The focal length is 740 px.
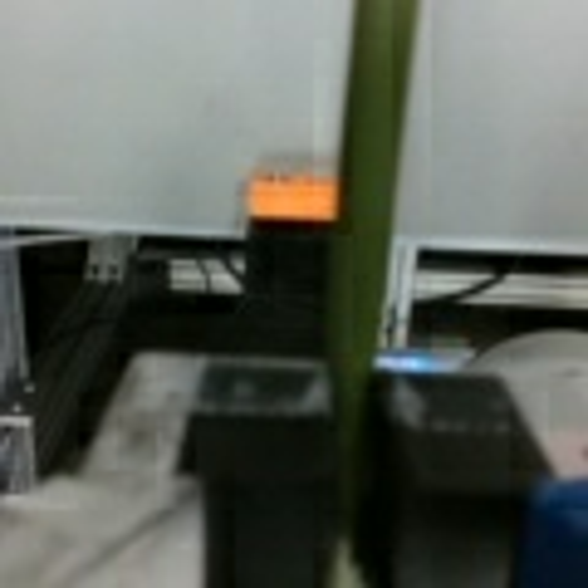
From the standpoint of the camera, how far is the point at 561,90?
30.2 centimetres

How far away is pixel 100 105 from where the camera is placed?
30.0 centimetres

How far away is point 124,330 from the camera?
1402 millimetres

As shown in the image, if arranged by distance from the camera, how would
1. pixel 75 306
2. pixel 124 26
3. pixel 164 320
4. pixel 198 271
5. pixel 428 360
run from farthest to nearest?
pixel 164 320 → pixel 198 271 → pixel 75 306 → pixel 428 360 → pixel 124 26

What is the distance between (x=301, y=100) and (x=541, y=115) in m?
0.098

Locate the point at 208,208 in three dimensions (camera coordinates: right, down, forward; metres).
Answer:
(-0.047, -0.047, 0.317)

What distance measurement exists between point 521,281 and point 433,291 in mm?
141

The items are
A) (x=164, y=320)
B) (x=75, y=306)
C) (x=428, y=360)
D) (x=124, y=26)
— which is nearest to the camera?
(x=124, y=26)

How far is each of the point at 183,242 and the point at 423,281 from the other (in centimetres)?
40.6

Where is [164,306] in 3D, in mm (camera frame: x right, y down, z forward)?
(-296, -21, 1430)

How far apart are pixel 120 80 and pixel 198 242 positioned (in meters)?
0.967

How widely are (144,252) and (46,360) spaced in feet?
1.321

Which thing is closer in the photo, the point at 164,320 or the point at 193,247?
the point at 193,247

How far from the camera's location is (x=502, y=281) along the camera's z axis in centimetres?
119.9

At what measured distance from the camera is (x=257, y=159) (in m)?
0.309

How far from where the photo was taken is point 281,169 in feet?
1.020

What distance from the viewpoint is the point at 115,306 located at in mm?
1046

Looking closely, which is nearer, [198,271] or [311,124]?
[311,124]

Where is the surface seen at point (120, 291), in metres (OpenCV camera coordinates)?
(-0.285, -0.037, 1.072)

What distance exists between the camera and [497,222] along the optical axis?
32.3 cm

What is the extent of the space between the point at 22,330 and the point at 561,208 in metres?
0.376

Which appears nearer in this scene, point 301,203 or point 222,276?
point 301,203

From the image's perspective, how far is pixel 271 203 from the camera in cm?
30.1
